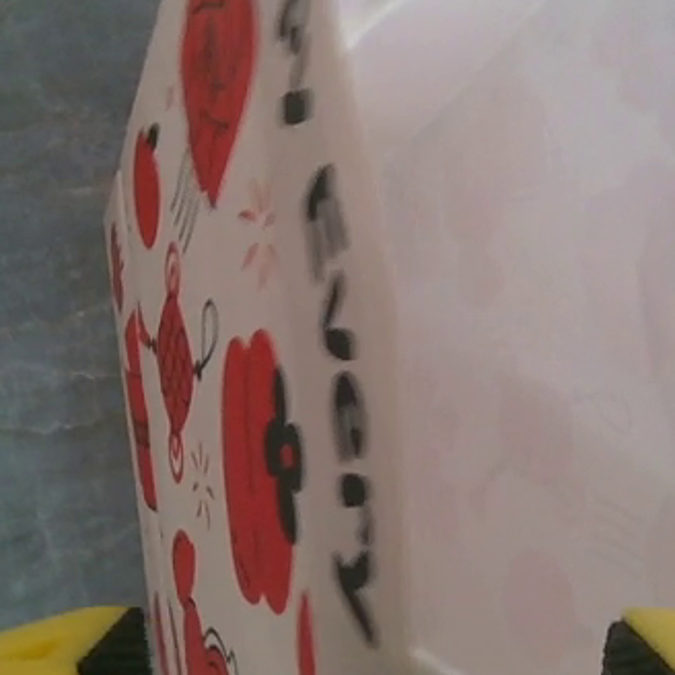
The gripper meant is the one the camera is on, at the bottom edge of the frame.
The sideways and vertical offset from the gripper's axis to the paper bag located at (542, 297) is 0.049 metres right and 0.020 metres down.
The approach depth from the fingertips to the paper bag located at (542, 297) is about 0.155 metres.
